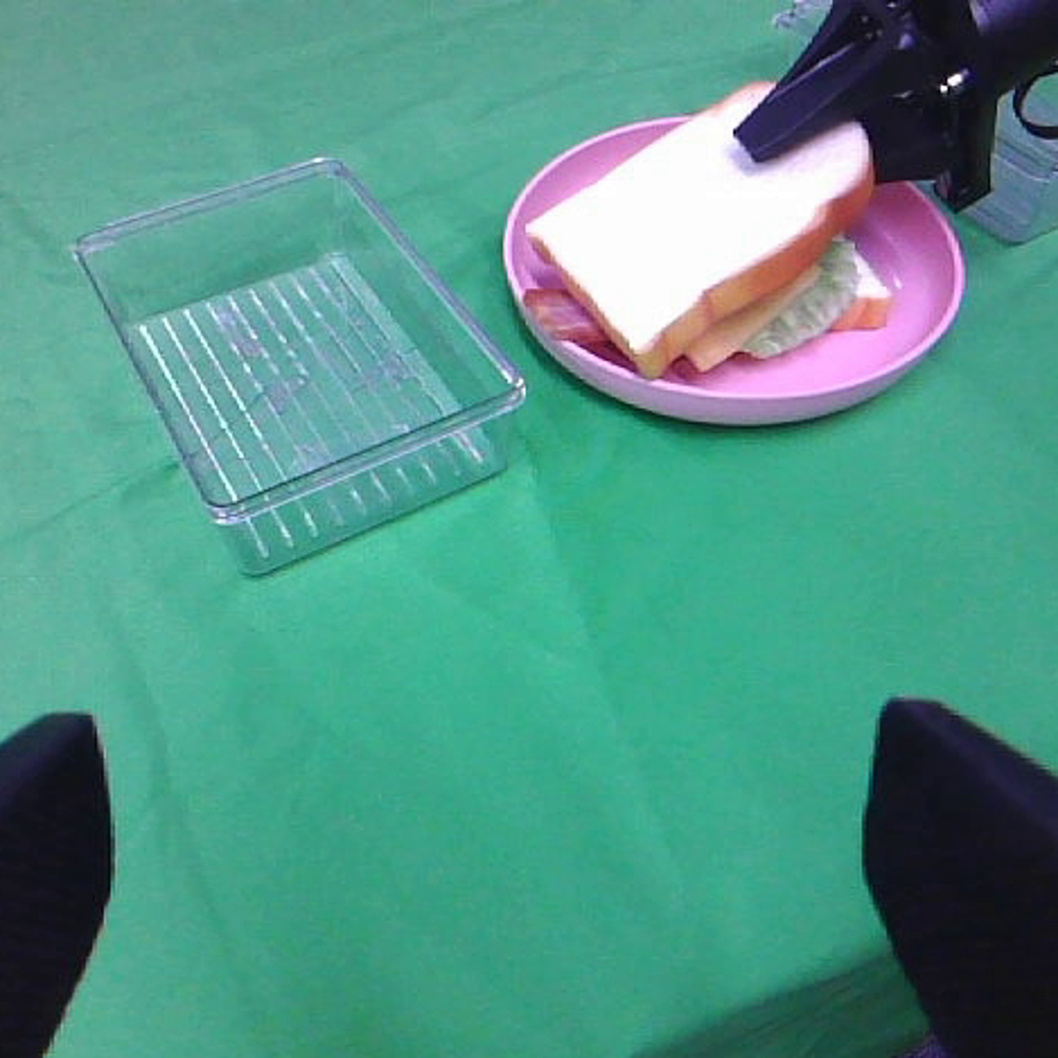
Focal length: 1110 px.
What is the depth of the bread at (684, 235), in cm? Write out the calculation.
Real span ~ 13.1 cm
Endpoints: (584, 306), (842, 124)
Span in the image = sqrt((842 - 584)**2 + (306 - 124)**2) = 316 px
Depth = focal length * real span / span in the image = 1110 * 13.1 / 316 = 46.0 cm
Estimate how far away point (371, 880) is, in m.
0.360
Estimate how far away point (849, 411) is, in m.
0.492
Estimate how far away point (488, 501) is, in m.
0.463
